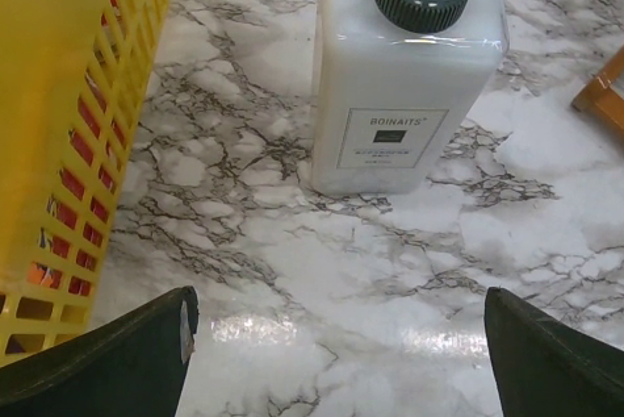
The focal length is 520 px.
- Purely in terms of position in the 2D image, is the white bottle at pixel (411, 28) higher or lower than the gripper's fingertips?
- higher
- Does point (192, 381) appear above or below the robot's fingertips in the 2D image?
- below
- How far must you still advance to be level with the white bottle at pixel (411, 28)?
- 10.2 centimeters
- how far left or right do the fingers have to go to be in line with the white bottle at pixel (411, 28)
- 2.6 centimeters to the right
